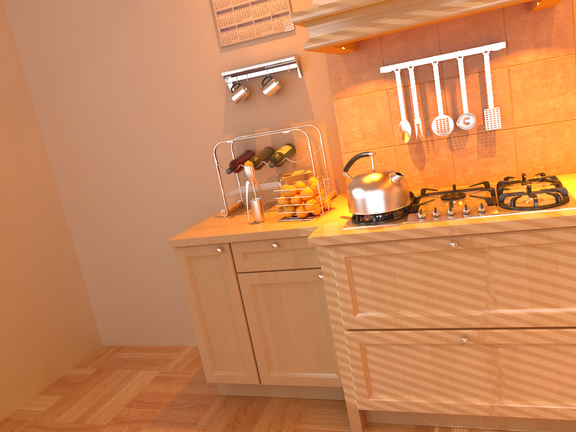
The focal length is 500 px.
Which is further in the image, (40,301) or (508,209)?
(40,301)

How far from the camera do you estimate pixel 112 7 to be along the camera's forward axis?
9.05ft

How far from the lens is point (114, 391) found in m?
2.81

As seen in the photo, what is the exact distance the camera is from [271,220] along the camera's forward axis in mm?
2288

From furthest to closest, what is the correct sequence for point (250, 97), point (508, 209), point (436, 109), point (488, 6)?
point (250, 97) → point (436, 109) → point (508, 209) → point (488, 6)

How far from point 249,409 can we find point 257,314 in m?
0.51

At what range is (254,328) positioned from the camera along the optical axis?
2.28 m

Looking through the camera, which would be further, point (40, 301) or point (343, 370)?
point (40, 301)

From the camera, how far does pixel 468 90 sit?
2.13 metres

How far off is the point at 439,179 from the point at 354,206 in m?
0.58

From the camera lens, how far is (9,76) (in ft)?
9.79

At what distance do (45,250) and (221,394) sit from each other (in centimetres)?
147

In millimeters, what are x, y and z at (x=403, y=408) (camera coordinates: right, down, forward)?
(454, 756, 1959)

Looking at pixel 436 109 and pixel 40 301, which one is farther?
pixel 40 301

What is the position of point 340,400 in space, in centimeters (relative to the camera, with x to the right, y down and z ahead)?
(24, 86, 233)

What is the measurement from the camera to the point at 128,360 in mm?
3166

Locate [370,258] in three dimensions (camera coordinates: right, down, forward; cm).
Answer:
(31, 16, 185)

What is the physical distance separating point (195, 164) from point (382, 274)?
1.42 m

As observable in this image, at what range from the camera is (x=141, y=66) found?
2.80 m

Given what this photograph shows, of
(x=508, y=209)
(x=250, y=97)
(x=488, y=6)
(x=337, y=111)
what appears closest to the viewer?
(x=488, y=6)

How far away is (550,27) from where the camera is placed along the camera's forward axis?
6.46ft

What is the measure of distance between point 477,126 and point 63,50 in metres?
2.35

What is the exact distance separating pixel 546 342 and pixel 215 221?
5.04 ft
